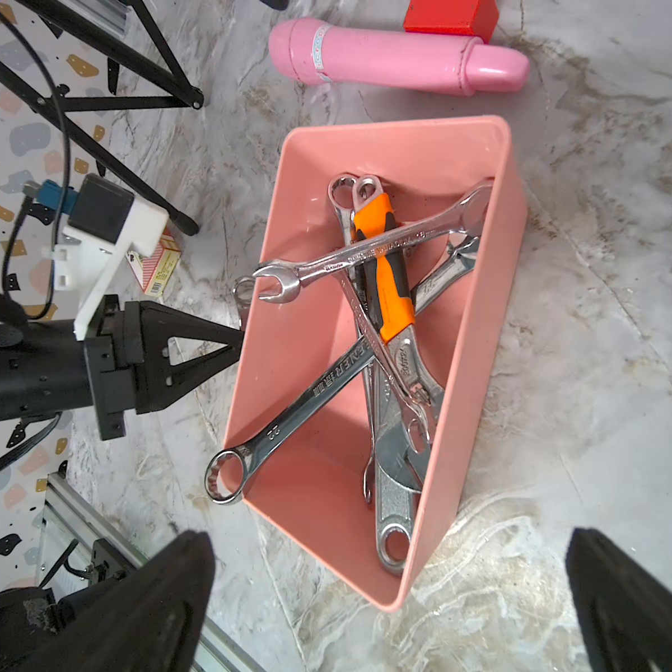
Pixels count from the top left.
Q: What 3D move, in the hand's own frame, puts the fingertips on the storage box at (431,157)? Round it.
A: right: 2 cm; up: 8 cm; forward: 18 cm
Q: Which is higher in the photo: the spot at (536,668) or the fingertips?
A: the fingertips
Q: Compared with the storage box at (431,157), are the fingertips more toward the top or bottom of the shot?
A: bottom
